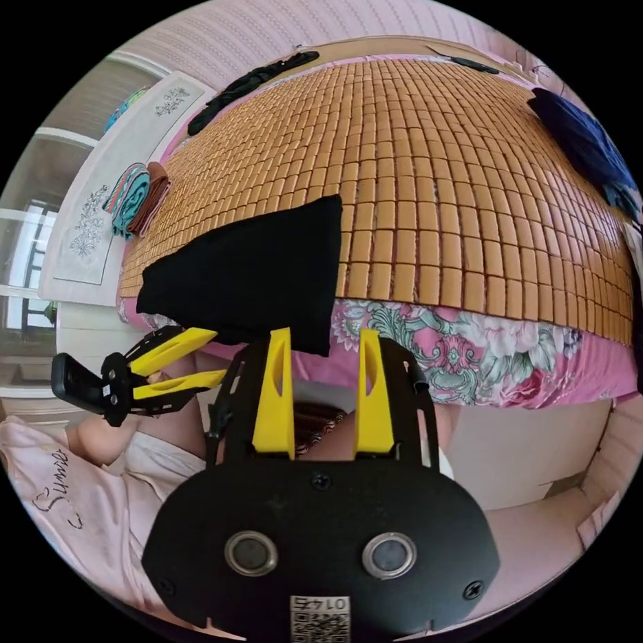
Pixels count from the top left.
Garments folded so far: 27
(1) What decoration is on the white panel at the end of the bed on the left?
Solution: Line-drawn flowers
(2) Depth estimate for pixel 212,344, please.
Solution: about 0.316m
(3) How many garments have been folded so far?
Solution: 27 garments
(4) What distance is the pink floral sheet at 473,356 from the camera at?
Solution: about 0.148m
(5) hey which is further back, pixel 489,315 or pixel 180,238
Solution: pixel 180,238
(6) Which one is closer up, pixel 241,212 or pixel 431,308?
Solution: pixel 431,308
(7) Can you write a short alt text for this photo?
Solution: A fisheye view of grippers with yellow fingers in front of a bed with clothes on it.
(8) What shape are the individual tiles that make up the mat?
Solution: Small rectangles with rounded corners
